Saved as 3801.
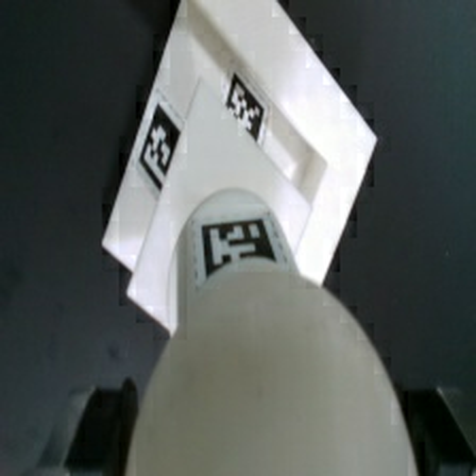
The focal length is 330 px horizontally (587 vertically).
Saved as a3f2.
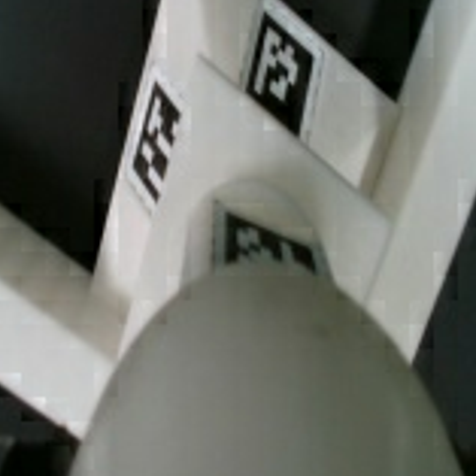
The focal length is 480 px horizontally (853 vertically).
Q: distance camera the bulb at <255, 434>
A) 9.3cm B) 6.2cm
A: B)
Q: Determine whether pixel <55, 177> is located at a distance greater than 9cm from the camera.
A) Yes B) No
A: A)
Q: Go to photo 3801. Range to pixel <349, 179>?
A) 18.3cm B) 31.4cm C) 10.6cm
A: A)
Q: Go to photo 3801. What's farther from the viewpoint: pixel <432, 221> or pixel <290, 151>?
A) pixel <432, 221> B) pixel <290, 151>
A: A)
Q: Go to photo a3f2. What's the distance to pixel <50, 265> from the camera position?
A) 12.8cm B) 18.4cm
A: B)
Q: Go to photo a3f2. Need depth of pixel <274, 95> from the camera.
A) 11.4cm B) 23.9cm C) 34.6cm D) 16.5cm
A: D)
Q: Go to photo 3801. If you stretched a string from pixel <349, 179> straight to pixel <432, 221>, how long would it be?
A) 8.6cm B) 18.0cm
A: A)
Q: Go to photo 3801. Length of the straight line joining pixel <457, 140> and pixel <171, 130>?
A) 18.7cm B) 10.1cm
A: A)
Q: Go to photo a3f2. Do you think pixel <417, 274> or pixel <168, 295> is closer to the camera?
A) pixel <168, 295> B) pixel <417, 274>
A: A)
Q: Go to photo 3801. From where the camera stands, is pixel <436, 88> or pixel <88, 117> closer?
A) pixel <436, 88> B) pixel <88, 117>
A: B)
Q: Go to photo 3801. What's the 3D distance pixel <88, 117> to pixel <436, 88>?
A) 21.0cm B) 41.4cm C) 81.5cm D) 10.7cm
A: A)
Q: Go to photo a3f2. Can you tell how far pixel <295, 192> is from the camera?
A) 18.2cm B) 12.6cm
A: B)
